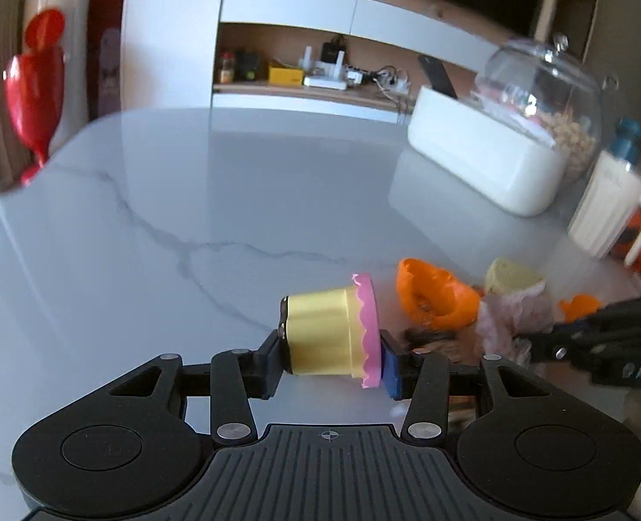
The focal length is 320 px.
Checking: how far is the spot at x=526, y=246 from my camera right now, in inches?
12.3 in
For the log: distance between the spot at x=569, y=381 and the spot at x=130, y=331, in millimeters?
309 mm
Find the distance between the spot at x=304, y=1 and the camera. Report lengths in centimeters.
101.0 cm
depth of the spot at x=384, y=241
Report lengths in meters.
0.270 m
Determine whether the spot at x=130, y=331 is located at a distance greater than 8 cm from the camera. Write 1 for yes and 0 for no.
1
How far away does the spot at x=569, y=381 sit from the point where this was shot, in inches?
7.2 in
